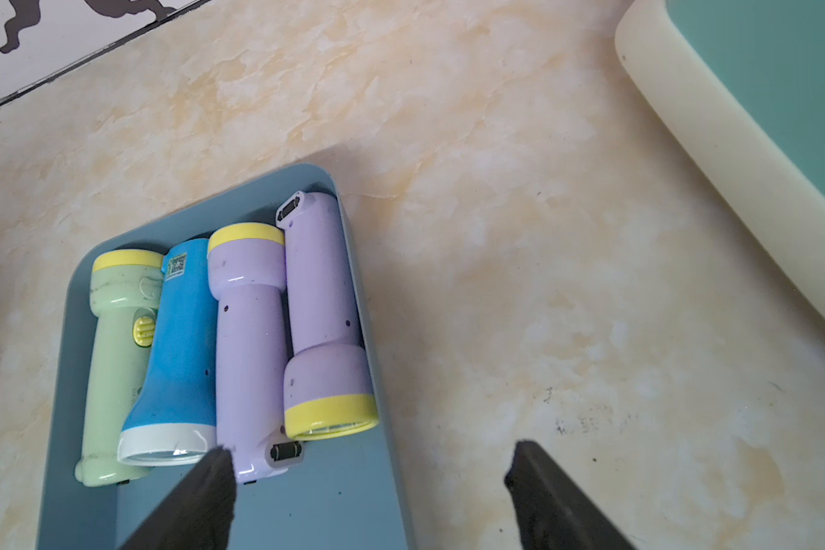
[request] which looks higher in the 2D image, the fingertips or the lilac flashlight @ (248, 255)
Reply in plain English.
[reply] The lilac flashlight @ (248, 255) is higher in the 2D image.
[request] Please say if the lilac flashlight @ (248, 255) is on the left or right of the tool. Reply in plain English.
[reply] In this image, the lilac flashlight @ (248, 255) sits on the gripper's left.
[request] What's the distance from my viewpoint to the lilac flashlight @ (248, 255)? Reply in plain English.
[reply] The range from the camera to the lilac flashlight @ (248, 255) is 22.3cm.
